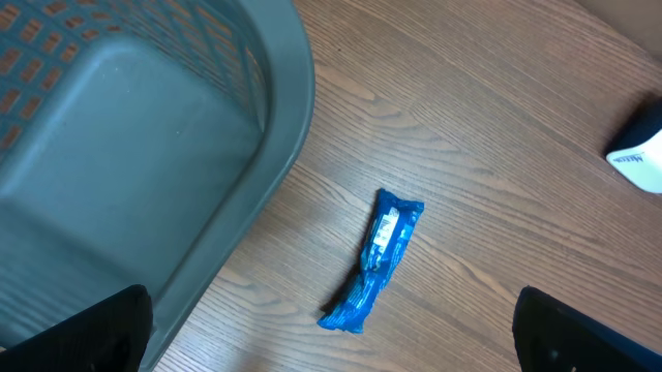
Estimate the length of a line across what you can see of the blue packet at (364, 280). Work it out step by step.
Real size ≈ 17.9 cm
Edges: (341, 329), (402, 200)
Apparent size = √((402 - 341)² + (329 - 200)²) = 143 px
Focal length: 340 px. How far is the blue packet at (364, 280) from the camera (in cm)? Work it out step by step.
Distance from the camera = focal length × real size / apparent size = 340 × 17.9 / 143 = 42.6 cm
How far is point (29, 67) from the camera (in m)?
0.337
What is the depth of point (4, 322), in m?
0.388
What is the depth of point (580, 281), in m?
0.457
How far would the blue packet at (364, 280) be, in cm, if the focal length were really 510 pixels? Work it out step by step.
Distance from the camera = focal length × real size / apparent size = 510 × 17.9 / 143 = 63.8 cm
